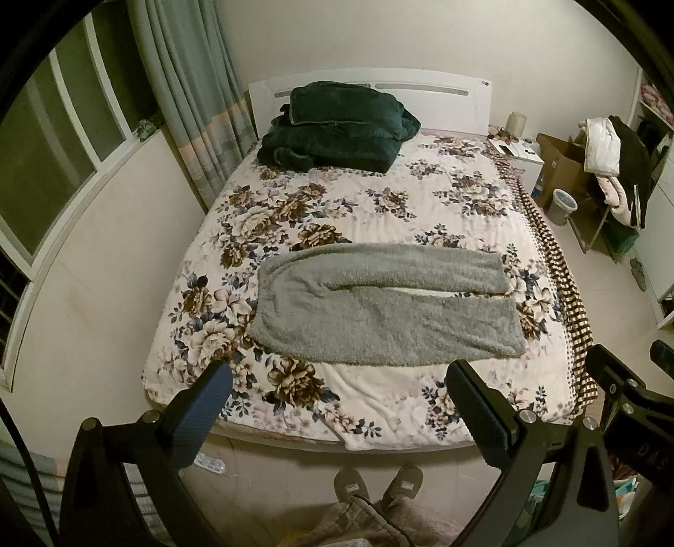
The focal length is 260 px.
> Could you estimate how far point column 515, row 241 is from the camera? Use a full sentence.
The distance from the camera to point column 515, row 241 comes out to 91.0 cm.
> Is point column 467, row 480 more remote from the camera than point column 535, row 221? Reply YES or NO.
NO
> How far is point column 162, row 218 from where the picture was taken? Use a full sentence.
From the viewpoint of this photo, point column 162, row 218 is 109.9 cm away.
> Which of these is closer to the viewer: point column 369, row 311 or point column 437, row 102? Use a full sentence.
Checking point column 369, row 311 against point column 437, row 102, the one with less depth is point column 369, row 311.
